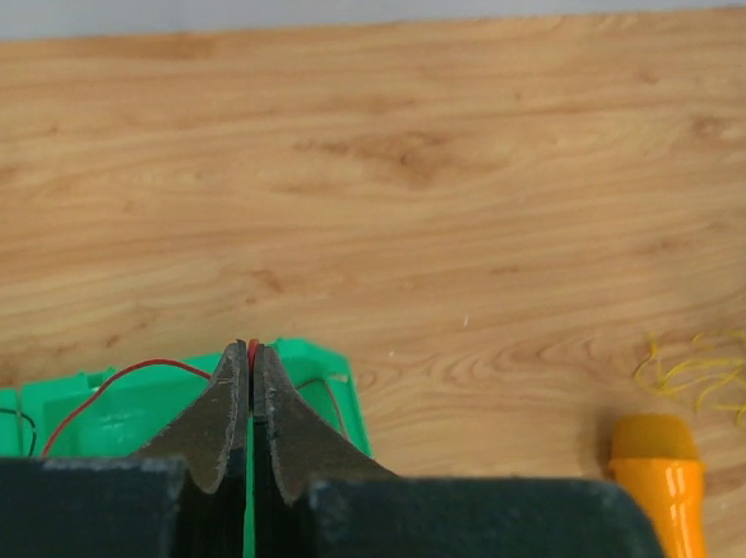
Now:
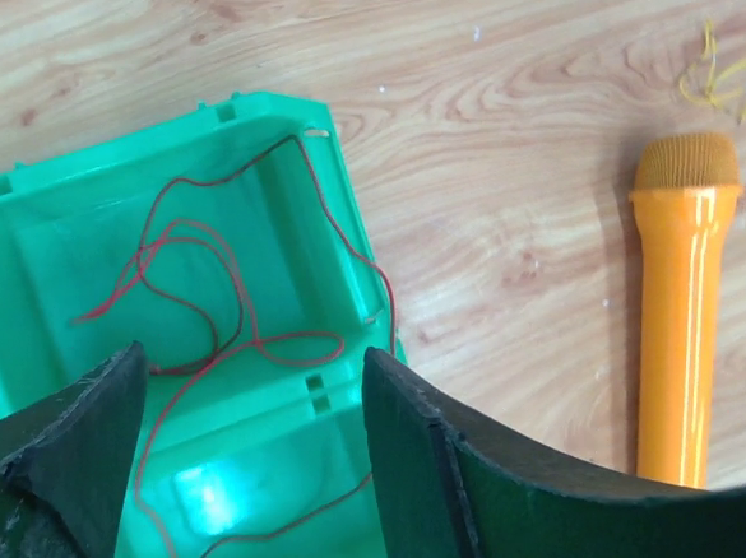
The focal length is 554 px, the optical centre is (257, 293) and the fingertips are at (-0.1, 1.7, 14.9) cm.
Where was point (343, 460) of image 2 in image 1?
out of view
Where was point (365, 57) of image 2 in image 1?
[378, 328]
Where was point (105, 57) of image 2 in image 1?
[178, 306]
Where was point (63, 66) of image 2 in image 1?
[146, 308]
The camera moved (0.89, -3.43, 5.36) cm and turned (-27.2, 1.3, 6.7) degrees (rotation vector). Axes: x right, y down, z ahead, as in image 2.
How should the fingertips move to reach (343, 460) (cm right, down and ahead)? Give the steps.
Match in image 1: out of view, so can't triangulate
Depth by eye ≈ 30.7 cm
Right of the camera = (x - centre x) · depth / focal length = (343 - 257) · 30.7 / 554 = 4.8 cm
Down from the camera = (y - centre y) · depth / focal length = (460 - 293) · 30.7 / 554 = 9.3 cm
Offset = (right, down, depth) - fingertips = (4.8, 9.3, 30.7) - (-0.1, 1.7, 14.9) = (4.9, 7.6, 15.8) cm
If I closed now, would that point be between the fingertips? no
